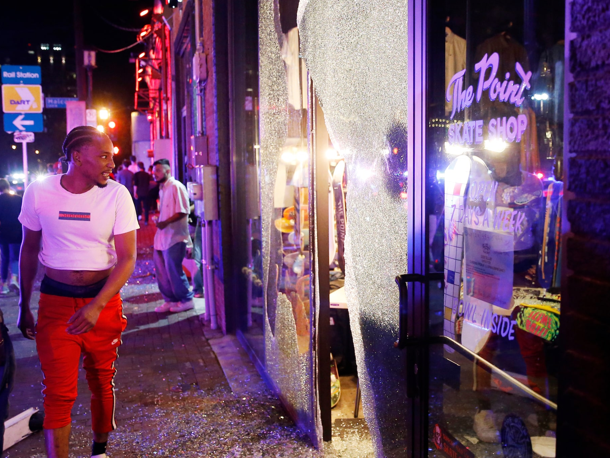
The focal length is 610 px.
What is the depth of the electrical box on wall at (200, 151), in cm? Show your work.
Edges: (198, 135), (199, 165)
Real size ≈ 37.2 cm
Apparent size = √((199 - 198)² + (165 - 135)²) = 30 px
Distance = focal length · real size / apparent size = 610 · 37.2 / 30 = 756.4 cm
